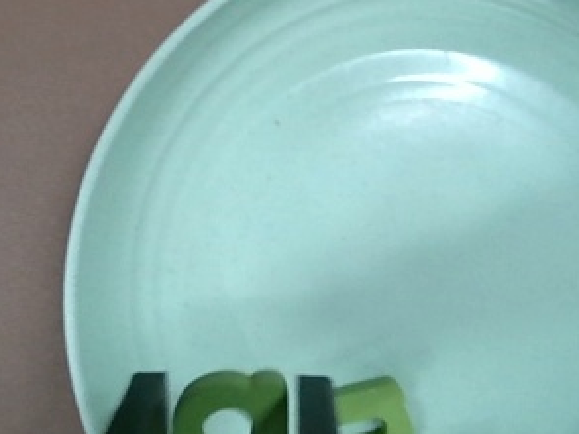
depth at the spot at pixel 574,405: 224 mm
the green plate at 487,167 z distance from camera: 222 mm
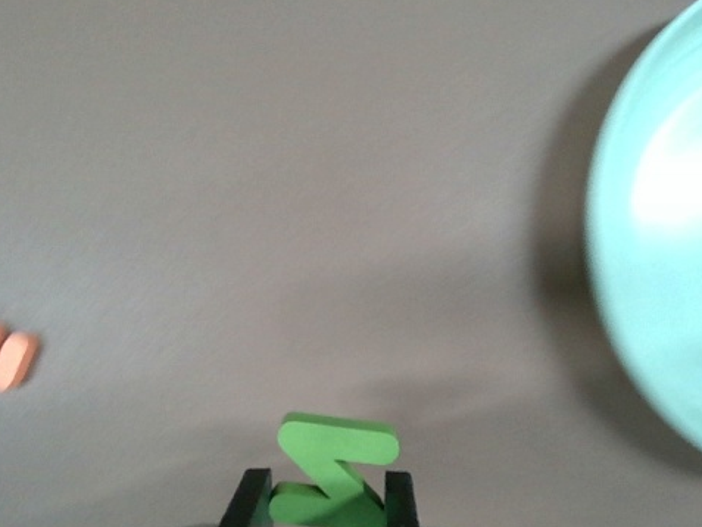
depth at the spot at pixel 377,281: 221 mm
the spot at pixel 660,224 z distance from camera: 225 mm
